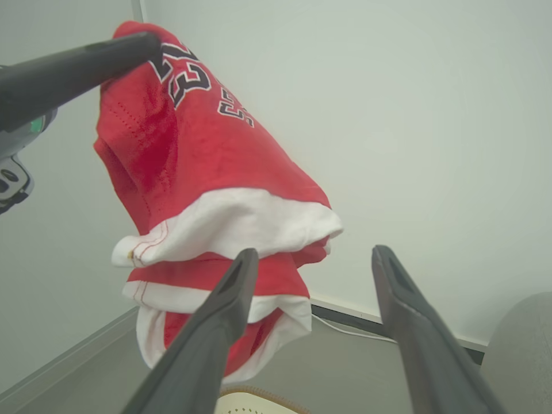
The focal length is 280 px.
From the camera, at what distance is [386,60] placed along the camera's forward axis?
0.566 metres

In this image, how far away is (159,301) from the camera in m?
0.154

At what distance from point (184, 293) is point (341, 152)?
0.594 meters

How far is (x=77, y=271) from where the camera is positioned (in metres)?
0.772

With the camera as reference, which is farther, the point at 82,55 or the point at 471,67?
the point at 471,67

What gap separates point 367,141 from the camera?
2.086 ft

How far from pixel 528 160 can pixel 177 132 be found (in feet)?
2.026

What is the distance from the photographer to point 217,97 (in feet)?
0.494

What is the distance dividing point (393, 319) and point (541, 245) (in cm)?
66.2

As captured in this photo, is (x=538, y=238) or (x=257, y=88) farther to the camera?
(x=257, y=88)

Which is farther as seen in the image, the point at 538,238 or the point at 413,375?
the point at 538,238

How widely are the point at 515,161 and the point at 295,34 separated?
0.530 metres

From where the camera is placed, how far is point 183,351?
6.5 centimetres

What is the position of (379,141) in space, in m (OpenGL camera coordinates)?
(0.229, 0.147, -0.622)

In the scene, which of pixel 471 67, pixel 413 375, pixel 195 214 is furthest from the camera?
pixel 471 67

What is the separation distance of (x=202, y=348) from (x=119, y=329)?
3.308ft

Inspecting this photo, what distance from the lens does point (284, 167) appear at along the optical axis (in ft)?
0.526

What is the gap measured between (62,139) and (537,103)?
3.253ft

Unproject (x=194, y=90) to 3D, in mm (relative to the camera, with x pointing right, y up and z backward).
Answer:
(-40, 57, -148)

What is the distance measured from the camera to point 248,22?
0.698 m

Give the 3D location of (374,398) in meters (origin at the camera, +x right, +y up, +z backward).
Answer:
(0.227, -0.448, -0.601)

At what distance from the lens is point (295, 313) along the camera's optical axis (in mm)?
142

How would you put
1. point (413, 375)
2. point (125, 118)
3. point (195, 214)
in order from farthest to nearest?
point (125, 118) → point (195, 214) → point (413, 375)
